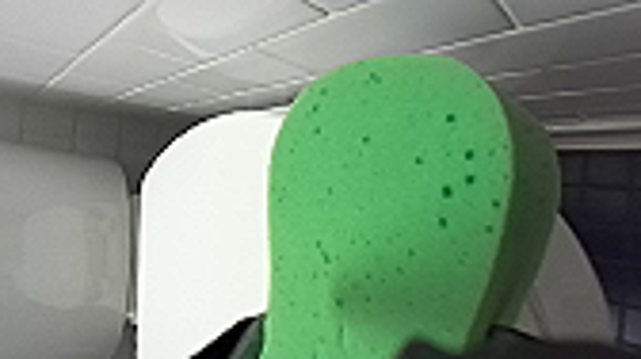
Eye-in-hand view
I need the actual distance from the white lid at pixel (200,257) to the spot at pixel (116,215), not the on-screen one.
283 millimetres
The spot at pixel (162,250) from the spot at pixel (566,299), distance?
382 millimetres
What's the depth to the spot at pixel (158,242)?
401 millimetres
please estimate depth for the white lid at pixel (200,257)
337 millimetres
Given the spot at pixel (116,215) and the spot at pixel (566,299), return the one farther from the camera.
the spot at pixel (116,215)
What's the distance to the spot at pixel (276,28) from the camera position?
215 millimetres
From this vantage point, how far off is the spot at pixel (162,250)?
394 millimetres
How far from the camera would you say the spot at pixel (85,227) is?
502 millimetres
